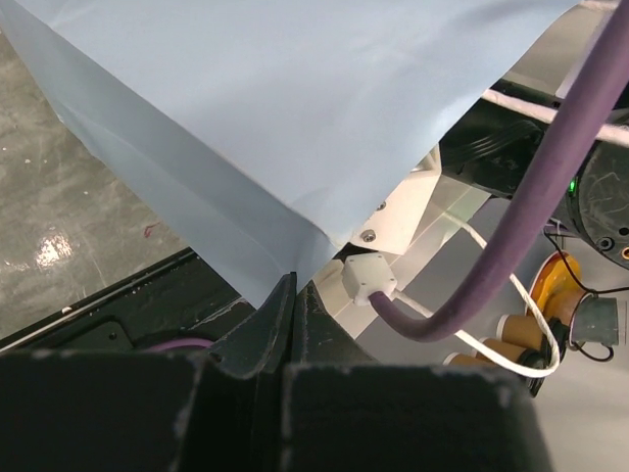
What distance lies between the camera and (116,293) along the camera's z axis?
0.353m

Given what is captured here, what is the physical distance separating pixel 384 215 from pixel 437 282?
504 mm

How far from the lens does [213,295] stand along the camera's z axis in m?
0.406

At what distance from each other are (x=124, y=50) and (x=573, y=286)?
870 millimetres

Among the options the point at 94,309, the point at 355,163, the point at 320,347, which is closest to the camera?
the point at 320,347

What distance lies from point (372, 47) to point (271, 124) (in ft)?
0.154

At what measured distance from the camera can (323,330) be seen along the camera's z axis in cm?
9.1

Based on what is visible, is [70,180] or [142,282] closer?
[70,180]

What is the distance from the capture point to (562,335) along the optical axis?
70.8 cm

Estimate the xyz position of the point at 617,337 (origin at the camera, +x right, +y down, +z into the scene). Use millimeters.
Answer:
(567, 190, 738)

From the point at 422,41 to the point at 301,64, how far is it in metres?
0.045

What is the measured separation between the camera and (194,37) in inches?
5.94

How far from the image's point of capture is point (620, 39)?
2.50 inches

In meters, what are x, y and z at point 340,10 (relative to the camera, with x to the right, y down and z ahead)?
(0.010, -0.084, 0.147)

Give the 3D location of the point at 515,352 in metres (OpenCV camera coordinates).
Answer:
(0.351, 0.205, 0.694)

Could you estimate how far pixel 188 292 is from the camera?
1.280ft

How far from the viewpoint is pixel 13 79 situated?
11.21 inches

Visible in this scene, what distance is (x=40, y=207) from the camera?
309 millimetres

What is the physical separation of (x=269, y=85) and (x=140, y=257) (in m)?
0.272

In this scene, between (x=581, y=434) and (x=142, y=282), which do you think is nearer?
(x=142, y=282)

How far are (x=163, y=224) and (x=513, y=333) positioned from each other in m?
0.655

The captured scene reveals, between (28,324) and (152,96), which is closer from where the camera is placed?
(152,96)

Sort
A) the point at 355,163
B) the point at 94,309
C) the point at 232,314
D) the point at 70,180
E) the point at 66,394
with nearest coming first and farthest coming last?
the point at 66,394
the point at 355,163
the point at 70,180
the point at 94,309
the point at 232,314
